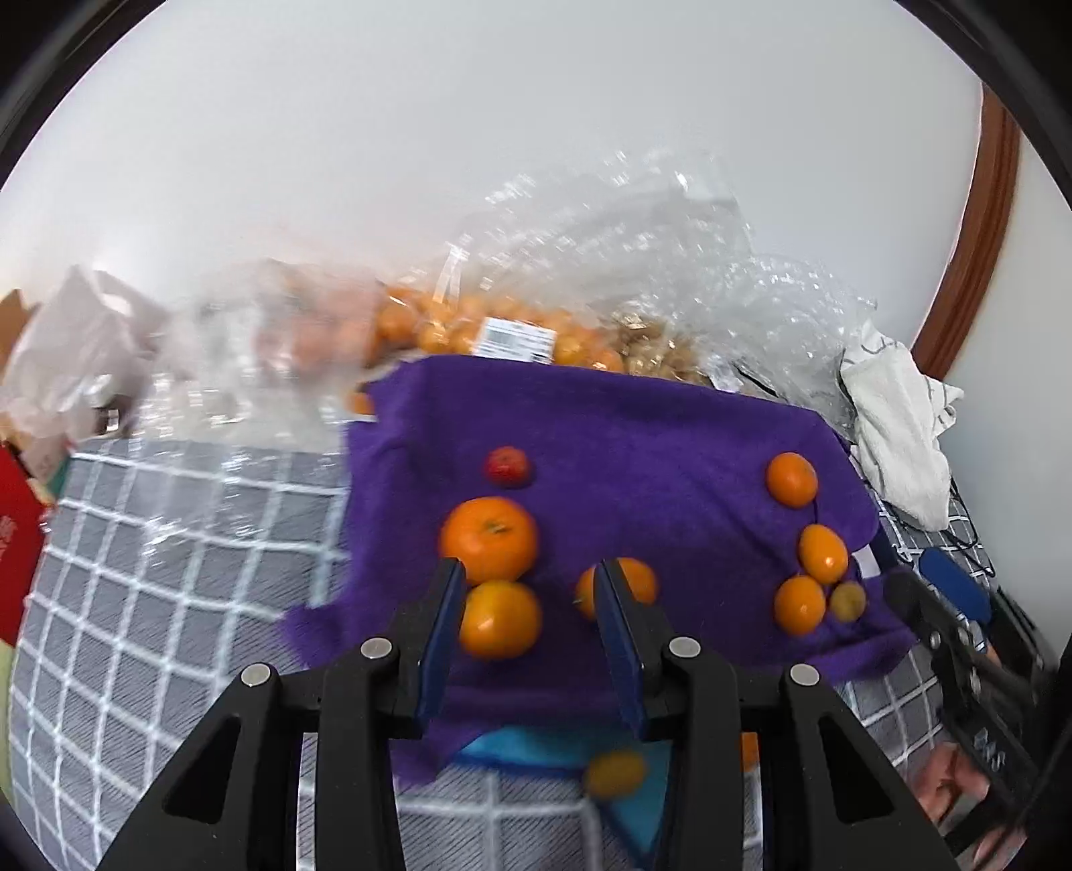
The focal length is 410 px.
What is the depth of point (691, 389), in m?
0.279
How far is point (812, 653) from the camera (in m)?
0.176
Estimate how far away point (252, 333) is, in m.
0.225
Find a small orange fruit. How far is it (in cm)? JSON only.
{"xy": [614, 770], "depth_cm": 12.7}
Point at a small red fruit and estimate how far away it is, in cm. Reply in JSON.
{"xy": [506, 465], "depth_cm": 22.6}
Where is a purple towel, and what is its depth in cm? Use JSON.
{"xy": [637, 429], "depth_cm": 28.1}
